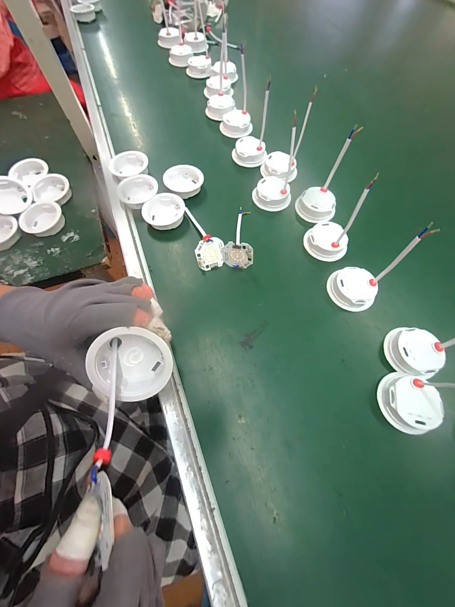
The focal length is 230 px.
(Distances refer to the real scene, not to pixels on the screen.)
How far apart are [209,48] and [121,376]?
37.97 inches

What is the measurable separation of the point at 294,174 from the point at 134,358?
0.458 metres

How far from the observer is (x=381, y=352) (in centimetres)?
33.3

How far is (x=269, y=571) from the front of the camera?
1.250 feet

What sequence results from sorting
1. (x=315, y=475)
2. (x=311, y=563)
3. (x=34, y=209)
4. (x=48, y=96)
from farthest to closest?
1. (x=48, y=96)
2. (x=34, y=209)
3. (x=311, y=563)
4. (x=315, y=475)

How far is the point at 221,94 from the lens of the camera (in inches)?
21.91

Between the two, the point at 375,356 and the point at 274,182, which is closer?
the point at 375,356

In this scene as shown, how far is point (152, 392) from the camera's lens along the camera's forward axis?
22.0cm

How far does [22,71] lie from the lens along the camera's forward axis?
0.751 m

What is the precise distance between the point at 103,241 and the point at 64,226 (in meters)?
0.083

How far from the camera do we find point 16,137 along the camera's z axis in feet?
1.853

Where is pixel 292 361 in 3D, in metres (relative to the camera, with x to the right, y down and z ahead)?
(0.090, 0.082, 0.328)

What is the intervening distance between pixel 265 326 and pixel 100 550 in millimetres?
269

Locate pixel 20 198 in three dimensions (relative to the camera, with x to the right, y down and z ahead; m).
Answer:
(-0.395, -0.199, 0.447)

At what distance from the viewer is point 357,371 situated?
322 mm

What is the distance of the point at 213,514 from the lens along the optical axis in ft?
0.844

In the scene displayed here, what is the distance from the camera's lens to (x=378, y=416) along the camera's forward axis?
0.298 meters

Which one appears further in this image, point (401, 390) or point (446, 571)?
point (446, 571)

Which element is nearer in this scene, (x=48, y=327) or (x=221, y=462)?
(x=48, y=327)

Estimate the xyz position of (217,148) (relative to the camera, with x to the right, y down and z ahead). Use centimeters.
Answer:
(-2.2, -35.4, 53.6)

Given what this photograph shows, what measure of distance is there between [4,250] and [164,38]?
2.504 feet

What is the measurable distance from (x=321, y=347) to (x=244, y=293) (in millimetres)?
137

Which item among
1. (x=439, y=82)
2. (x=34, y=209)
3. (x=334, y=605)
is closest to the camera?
(x=334, y=605)
